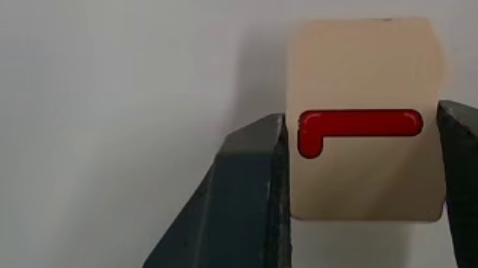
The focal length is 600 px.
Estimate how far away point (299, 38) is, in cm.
10.7
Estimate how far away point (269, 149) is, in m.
0.082
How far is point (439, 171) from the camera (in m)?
0.098
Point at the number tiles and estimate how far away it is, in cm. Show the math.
Position in the image: (367, 143)
Endpoints: (364, 219), (366, 18)
Span in the image = √((366 - 364)² + (219 - 18)²) = 201 px
True span ≈ 3.5 cm
Distance = focal length · true span / span in the image = 600 · 3.5 / 201 = 10.4 cm
